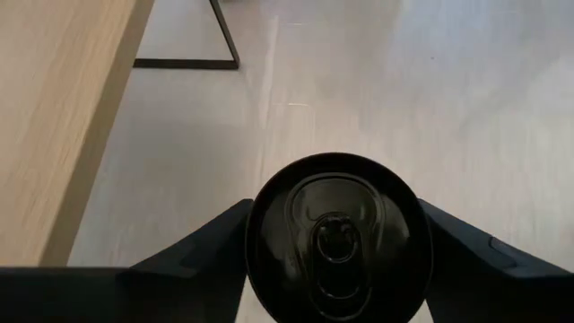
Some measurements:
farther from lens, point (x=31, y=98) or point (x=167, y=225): point (x=167, y=225)
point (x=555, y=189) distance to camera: 0.230 m
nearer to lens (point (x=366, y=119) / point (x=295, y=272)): point (x=295, y=272)
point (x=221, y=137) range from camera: 0.270 m
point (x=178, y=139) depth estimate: 0.273 m
